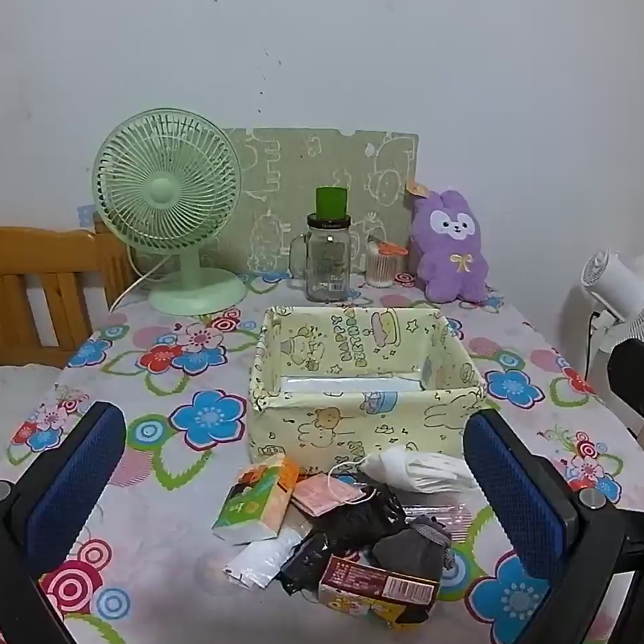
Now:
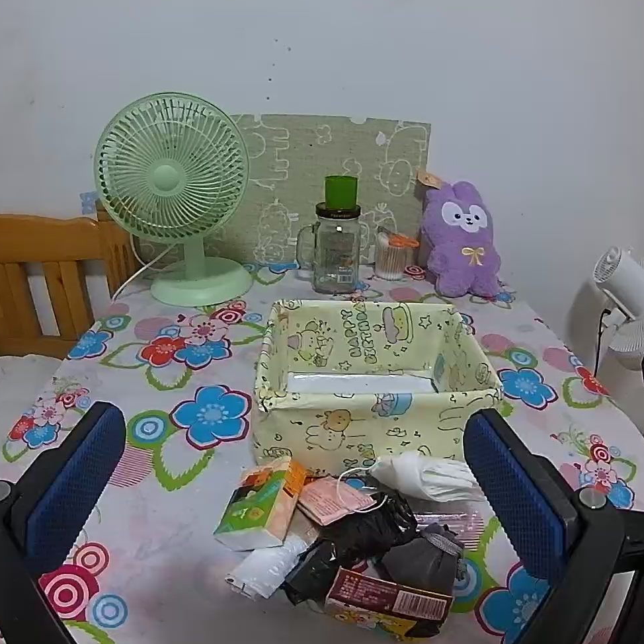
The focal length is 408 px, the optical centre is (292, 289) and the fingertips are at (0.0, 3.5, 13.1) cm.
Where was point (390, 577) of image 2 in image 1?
[380, 565]
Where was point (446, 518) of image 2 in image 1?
[434, 511]
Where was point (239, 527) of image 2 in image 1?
[236, 521]
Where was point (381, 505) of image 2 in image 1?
[370, 497]
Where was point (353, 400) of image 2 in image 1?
[342, 398]
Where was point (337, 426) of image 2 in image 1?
[328, 424]
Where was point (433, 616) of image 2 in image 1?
[420, 600]
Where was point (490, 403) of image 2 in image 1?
[474, 401]
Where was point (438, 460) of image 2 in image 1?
[424, 454]
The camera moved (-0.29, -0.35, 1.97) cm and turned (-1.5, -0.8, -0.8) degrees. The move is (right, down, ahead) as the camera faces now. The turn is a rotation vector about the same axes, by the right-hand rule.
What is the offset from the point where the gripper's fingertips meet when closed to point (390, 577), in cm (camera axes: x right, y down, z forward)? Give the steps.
Match in image 1: (380, 565)
Lens distortion: too large to triangulate
Estimated depth ≈ 22.7 cm
Right of the camera ≈ 6.8 cm
Down from the camera ≈ 20.2 cm
From the fingertips = (right, down, depth) - fingertips = (6.8, 20.2, 22.7) - (0.0, 3.5, 13.1) = (6.8, 16.7, 9.6) cm
Between the fingers? no
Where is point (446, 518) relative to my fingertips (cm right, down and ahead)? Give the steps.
Match in image 1: (434, 511)
Lens distortion: too large to triangulate
Estimated depth ≈ 25.9 cm
Right of the camera ≈ 11.7 cm
Down from the camera ≈ 17.4 cm
From the fingertips = (right, down, depth) - fingertips = (11.7, 17.4, 25.9) - (0.0, 3.5, 13.1) = (11.7, 13.9, 12.8) cm
Between the fingers? no
